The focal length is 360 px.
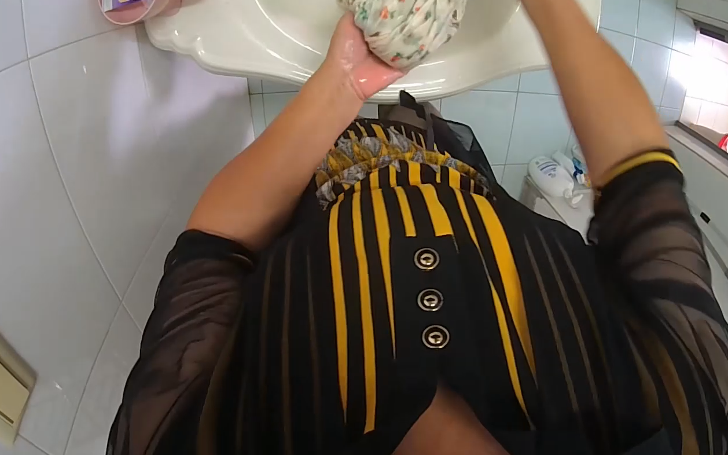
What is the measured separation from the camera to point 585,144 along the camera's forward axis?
28.8 centimetres

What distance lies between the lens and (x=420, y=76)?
47.5 centimetres

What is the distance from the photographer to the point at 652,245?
0.601ft

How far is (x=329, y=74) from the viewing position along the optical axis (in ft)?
1.038

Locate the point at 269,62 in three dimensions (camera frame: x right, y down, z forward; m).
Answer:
(-0.137, -0.233, 0.455)

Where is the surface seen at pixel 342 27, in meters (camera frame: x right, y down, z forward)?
(-0.021, -0.191, 0.301)

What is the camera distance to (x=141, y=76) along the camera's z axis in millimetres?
430

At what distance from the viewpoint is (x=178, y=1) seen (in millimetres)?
369

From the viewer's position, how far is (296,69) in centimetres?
47.4

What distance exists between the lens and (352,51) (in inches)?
12.25

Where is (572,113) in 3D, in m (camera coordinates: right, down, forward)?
(0.206, -0.105, 0.292)

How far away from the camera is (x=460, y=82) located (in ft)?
1.585
